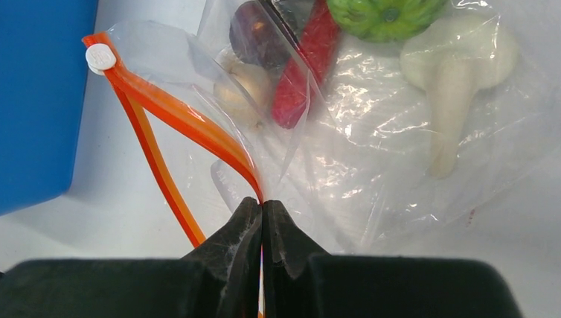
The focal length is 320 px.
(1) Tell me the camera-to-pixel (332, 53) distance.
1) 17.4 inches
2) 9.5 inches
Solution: 2
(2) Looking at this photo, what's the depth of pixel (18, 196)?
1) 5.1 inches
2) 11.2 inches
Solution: 2
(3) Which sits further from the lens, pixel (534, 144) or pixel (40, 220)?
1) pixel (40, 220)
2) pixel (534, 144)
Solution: 1
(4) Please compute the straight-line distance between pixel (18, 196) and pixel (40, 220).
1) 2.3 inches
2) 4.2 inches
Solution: 2
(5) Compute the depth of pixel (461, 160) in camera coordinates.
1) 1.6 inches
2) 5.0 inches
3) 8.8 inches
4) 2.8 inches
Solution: 3
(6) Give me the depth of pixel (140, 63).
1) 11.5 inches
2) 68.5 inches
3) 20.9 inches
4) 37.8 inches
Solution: 1
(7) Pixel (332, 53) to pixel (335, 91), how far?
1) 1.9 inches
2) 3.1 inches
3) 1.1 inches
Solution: 3
